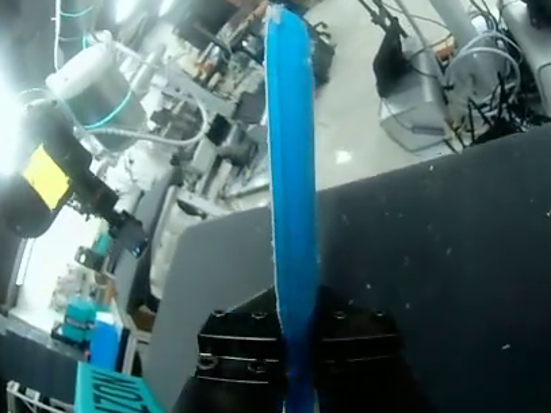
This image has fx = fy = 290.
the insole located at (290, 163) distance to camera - 67mm.
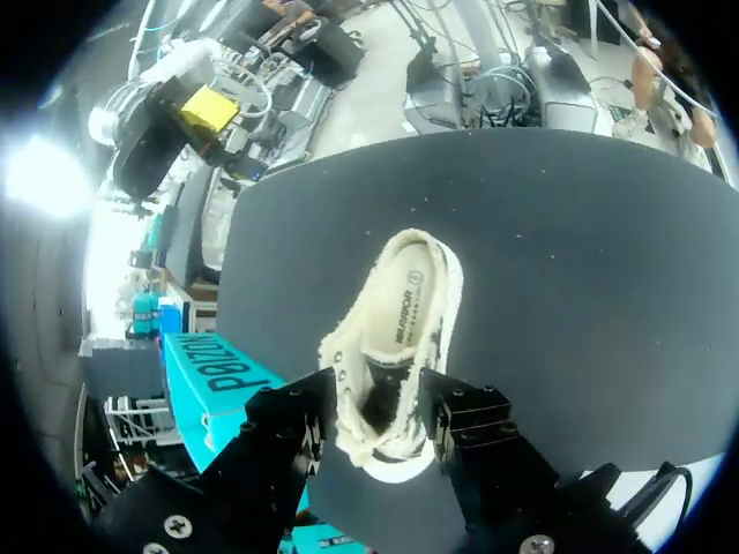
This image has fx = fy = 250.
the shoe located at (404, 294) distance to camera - 219mm.
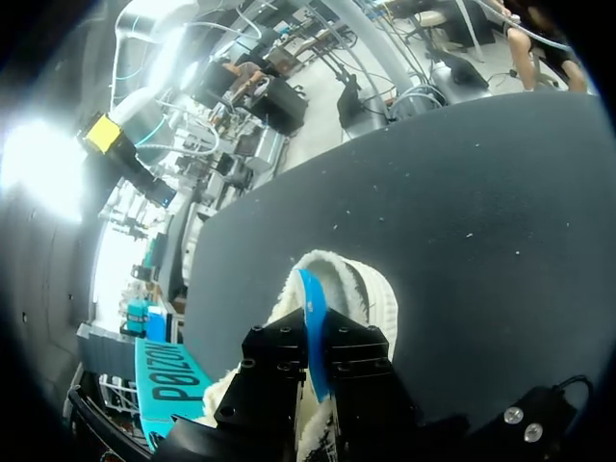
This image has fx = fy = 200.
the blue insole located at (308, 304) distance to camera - 100mm.
